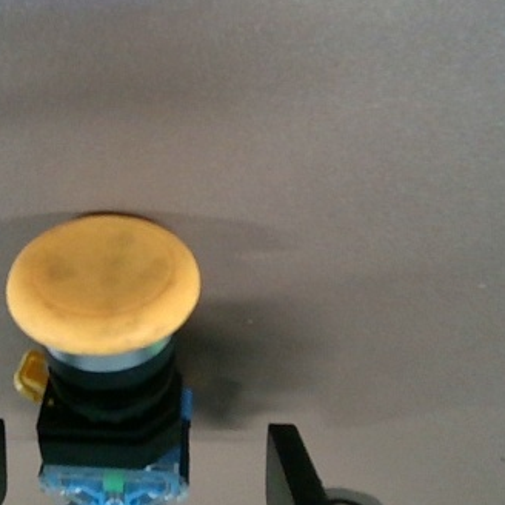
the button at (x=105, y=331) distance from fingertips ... 3in.
